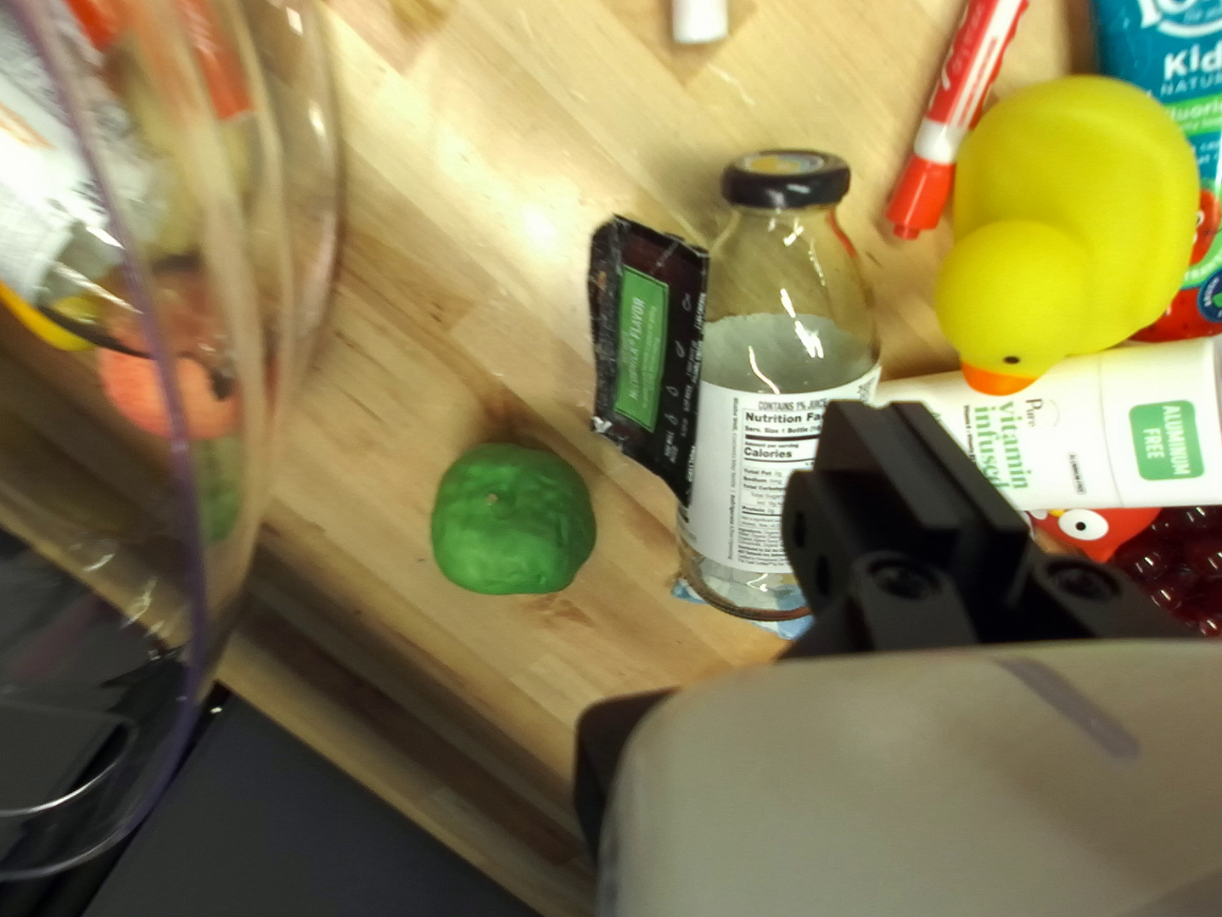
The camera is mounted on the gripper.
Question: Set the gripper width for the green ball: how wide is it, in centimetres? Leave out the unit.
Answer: 7.1

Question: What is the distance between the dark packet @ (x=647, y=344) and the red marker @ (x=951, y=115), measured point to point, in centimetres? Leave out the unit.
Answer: 12.5

